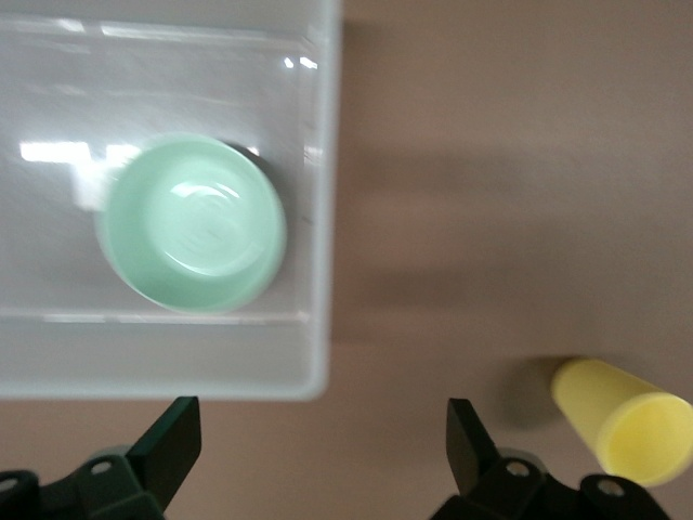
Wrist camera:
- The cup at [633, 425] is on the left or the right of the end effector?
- Right.
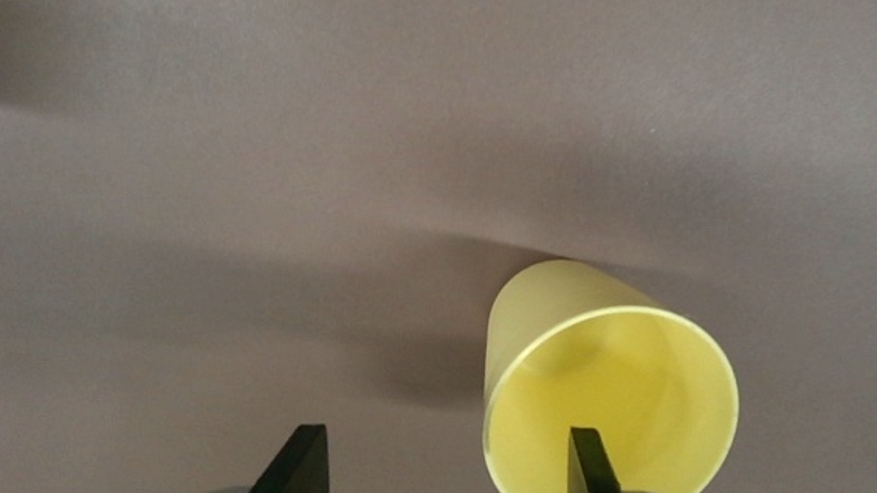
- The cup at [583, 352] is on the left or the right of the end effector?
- Right.
